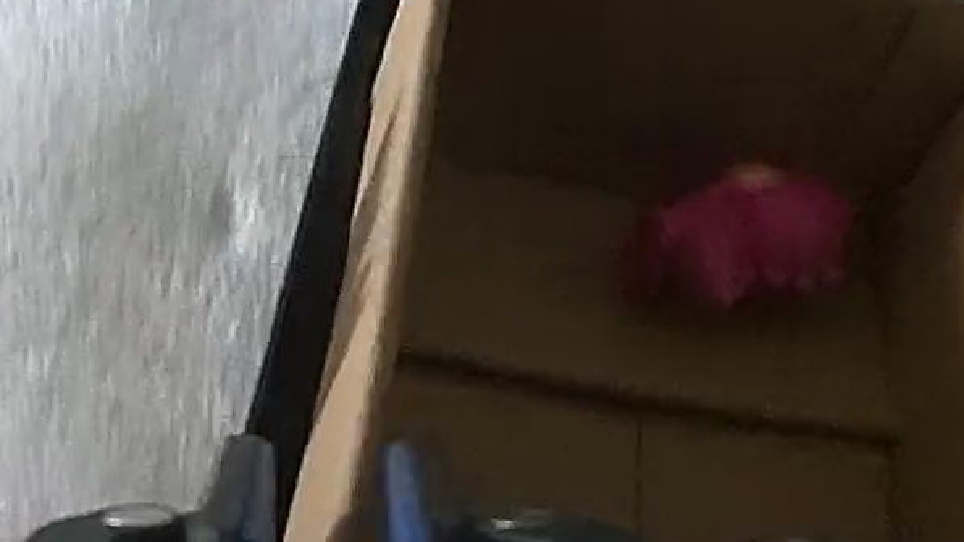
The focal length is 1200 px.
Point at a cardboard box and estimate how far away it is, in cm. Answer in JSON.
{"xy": [586, 54], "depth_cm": 30.8}
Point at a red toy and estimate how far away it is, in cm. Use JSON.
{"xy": [766, 228], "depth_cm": 29.9}
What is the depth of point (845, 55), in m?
0.292
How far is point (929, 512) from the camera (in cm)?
26.3
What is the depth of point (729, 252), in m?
0.296
